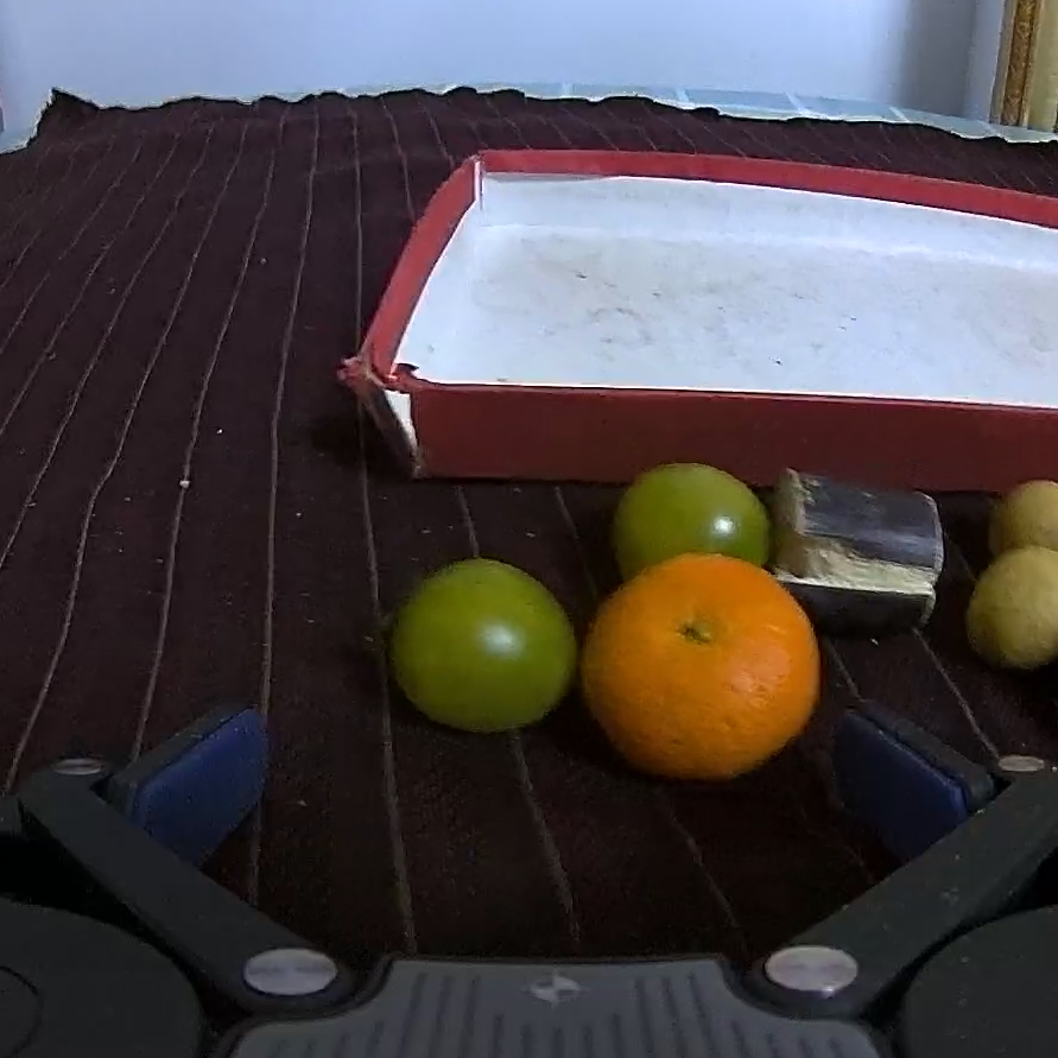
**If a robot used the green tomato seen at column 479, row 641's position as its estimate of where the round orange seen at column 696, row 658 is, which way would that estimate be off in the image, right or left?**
left

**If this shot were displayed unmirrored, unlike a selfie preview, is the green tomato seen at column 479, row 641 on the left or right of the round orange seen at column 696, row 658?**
left

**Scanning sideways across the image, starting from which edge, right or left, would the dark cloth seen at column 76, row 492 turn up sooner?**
left

